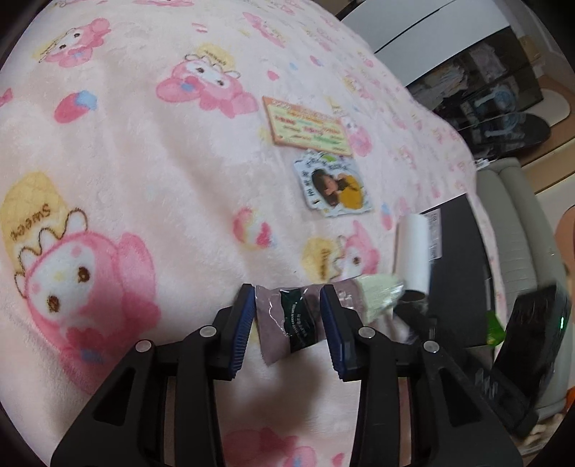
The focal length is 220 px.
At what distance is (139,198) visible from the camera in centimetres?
9.2

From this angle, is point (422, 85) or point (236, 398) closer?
point (236, 398)

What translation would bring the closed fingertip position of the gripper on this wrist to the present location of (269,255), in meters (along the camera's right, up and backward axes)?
(-0.009, 0.022, 0.000)

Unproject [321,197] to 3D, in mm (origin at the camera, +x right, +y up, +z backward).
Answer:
(29, 30, -177)

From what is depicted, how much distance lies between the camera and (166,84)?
4.45 inches

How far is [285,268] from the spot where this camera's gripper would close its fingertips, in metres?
0.014

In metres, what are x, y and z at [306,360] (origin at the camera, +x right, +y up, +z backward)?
(0.012, -0.079, -0.122)

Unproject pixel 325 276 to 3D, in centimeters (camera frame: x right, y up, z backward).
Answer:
(2.9, -3.1, -15.7)

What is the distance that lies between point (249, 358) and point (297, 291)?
1.84 inches

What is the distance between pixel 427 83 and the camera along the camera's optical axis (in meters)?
1.251

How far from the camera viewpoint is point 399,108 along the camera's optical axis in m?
0.576

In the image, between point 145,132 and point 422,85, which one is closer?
point 145,132

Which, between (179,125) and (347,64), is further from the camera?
(347,64)

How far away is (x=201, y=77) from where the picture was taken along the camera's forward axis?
0.435 feet

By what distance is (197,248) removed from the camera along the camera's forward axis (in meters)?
0.106

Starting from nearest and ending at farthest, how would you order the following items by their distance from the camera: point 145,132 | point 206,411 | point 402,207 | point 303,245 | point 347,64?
point 206,411, point 145,132, point 303,245, point 402,207, point 347,64

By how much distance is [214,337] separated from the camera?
0.072 meters

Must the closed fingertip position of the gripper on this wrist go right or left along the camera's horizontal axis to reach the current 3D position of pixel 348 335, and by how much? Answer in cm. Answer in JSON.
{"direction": "right", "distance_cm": 2.5}

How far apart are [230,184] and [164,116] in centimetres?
6.4

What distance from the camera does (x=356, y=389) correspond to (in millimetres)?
138

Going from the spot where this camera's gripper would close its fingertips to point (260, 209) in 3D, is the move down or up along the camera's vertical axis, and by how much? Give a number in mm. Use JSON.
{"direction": "up", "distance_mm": 50}

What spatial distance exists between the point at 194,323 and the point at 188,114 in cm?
12.6

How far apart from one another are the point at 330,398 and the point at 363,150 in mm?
271

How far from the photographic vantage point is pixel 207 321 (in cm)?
9.6

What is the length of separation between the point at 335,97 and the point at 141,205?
0.297 metres

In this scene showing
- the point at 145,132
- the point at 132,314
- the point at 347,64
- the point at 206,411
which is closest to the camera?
the point at 206,411

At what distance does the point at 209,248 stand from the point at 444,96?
7.174 feet
